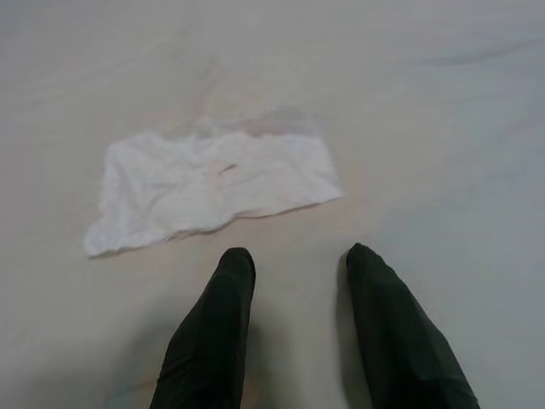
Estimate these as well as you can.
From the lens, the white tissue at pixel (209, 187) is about 12.0 cm away.
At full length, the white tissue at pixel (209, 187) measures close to 8.2 cm.
